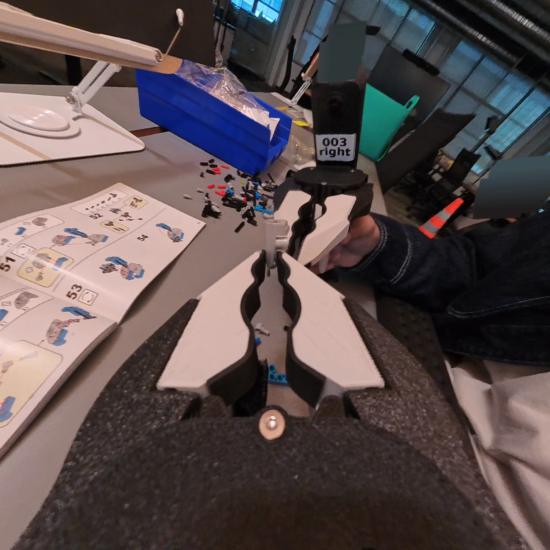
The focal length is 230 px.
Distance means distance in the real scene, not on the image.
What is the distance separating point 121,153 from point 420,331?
0.532 m

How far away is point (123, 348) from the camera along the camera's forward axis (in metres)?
0.188

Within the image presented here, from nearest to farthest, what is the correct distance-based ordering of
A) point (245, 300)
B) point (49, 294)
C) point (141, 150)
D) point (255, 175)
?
point (245, 300), point (49, 294), point (141, 150), point (255, 175)

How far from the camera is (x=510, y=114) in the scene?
15.681 ft

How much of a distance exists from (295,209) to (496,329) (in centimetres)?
33.1

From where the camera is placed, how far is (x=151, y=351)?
72 mm

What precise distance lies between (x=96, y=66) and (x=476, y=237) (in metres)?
0.622

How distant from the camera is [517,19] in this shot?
355.9 centimetres

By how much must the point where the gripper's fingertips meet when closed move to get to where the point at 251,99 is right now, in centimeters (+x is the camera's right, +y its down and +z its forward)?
(-5.4, -39.3, 38.4)

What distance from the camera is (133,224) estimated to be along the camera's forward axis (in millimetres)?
275

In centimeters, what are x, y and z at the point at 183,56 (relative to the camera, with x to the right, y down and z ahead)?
(-14.1, -33.7, 35.6)

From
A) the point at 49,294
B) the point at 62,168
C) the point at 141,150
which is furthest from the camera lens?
the point at 141,150

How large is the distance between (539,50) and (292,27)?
14.593 ft

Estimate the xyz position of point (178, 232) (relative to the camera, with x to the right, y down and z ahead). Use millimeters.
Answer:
(-124, -55, 298)

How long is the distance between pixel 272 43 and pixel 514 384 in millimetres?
6924

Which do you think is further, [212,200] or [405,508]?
[212,200]

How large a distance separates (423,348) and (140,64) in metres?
0.536

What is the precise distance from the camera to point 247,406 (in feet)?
0.643

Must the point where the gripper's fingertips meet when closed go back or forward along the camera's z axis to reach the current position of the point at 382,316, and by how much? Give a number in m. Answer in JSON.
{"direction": "forward", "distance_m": 0.187}

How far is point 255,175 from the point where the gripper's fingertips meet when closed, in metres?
0.418

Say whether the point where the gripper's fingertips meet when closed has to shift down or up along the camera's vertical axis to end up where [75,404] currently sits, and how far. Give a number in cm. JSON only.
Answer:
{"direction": "down", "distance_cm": 10.1}

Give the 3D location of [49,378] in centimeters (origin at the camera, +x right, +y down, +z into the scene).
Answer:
(-14.3, 6.6, 14.7)

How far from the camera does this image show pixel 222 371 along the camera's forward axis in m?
0.066

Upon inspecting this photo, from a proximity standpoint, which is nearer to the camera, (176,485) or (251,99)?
(176,485)

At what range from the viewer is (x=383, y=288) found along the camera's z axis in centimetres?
37.9

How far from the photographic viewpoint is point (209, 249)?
11.98 inches

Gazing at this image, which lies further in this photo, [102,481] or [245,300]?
[245,300]
